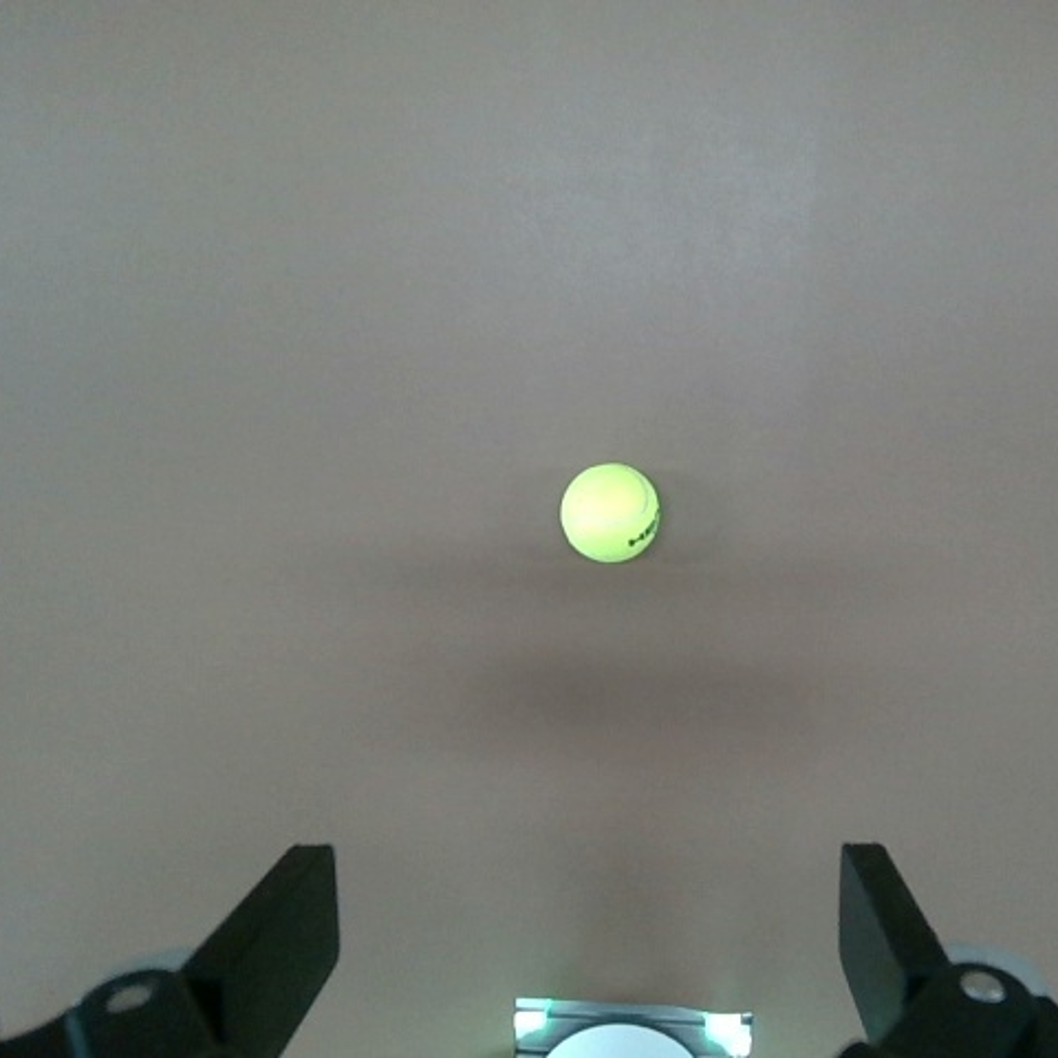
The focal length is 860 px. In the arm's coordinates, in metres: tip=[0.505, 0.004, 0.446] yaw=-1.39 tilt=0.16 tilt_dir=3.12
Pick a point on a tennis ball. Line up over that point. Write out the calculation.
Tennis ball: pixel (613, 512)
Going straight down, the gripper lands at: (650, 481)
Error right in the picture ≈ -0.022 m
Error up in the picture ≈ -0.015 m
Picture right, in the arm's axes = (cos(yaw), sin(yaw)) = (cos(-1.39), sin(-1.39)) = (0.180, -0.984)
Picture up, in the arm's axes = (-sin(yaw), cos(yaw)) = (0.984, 0.180)
Move = error right · picture right + error up · picture up = -0.022 · (0.180, -0.984) + (-0.015) · (0.984, 0.180) = (-0.019, 0.019) m
Goal = tip + move = (0.505, 0.004) + (-0.019, 0.019) = (0.486, 0.023) m
Length of the move = √((-0.019)² + 0.019²) = 0.027 m
Lined up already (within 0.02 m)? 0.027 ≥ 0.02, so no
